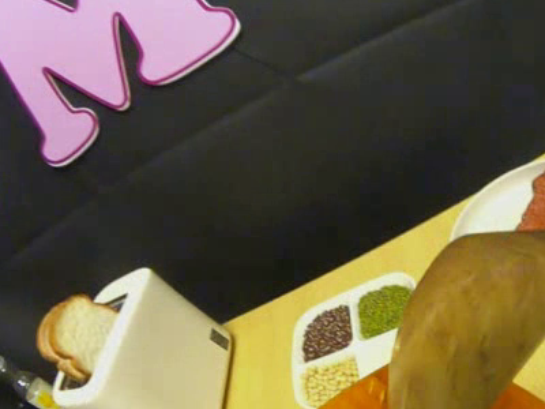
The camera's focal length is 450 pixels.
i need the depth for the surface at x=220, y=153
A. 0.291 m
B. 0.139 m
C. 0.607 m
C
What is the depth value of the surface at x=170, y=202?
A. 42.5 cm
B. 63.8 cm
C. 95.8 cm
B
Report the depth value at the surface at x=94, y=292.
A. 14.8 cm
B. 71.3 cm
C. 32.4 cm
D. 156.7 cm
B
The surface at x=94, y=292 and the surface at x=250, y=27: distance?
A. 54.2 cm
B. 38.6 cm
A
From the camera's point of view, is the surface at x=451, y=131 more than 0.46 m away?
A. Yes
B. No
A
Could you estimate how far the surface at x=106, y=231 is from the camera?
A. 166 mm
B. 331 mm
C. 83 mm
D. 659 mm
D
